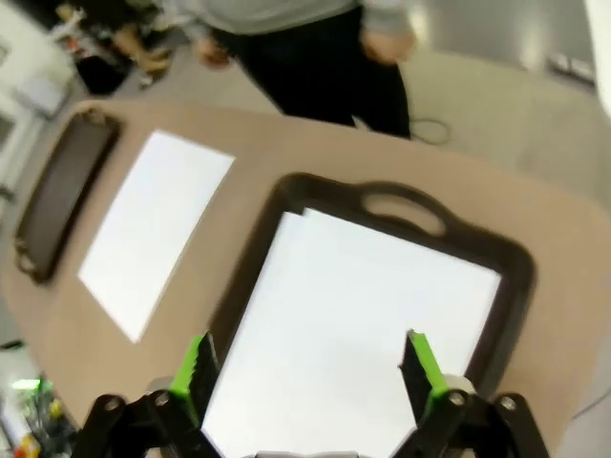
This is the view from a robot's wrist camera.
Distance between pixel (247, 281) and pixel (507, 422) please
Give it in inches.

12.9

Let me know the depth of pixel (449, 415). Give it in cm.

7.9

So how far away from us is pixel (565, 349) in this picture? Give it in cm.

24.8

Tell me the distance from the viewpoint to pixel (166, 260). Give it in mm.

451

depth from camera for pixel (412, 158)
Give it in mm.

362

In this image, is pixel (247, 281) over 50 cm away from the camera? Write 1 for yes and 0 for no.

0

